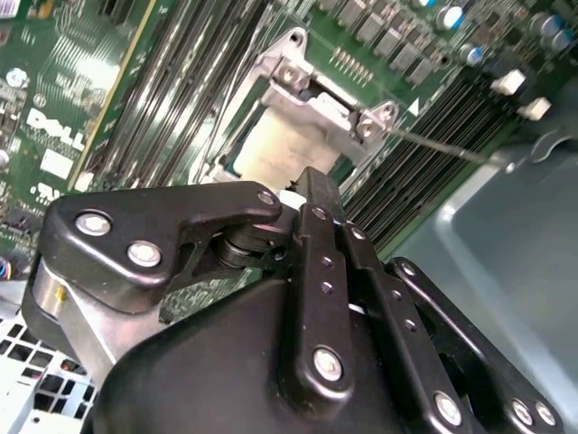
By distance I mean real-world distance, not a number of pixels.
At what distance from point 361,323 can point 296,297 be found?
0.022 metres

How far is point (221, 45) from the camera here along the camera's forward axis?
15.4cm

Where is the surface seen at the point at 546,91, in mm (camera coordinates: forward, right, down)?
(174, 128, -61)

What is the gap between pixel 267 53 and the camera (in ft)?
0.514

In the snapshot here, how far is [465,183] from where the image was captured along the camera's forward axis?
198mm

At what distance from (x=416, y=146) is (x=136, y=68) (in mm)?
136

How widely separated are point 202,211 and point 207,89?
0.092 m

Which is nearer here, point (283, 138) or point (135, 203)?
point (135, 203)

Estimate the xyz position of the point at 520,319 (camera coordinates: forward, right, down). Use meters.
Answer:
(0.142, 0.094, 0.042)

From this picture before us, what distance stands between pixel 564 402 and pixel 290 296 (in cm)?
10.7

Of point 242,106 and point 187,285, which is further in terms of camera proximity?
point 242,106

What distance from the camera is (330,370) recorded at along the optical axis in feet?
0.200

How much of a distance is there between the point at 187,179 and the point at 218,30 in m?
0.073

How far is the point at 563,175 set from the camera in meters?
0.157

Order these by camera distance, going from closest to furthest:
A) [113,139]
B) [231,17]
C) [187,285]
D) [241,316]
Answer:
[241,316] < [187,285] < [231,17] < [113,139]

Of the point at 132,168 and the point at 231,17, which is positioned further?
the point at 132,168

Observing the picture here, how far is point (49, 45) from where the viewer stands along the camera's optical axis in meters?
0.151

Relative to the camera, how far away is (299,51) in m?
0.157

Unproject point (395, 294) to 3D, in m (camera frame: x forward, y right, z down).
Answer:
(0.096, 0.029, 0.021)

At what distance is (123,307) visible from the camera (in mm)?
68

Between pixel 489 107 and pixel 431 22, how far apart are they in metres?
0.051

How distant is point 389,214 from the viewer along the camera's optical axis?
0.204m

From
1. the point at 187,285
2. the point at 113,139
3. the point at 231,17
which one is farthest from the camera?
the point at 113,139
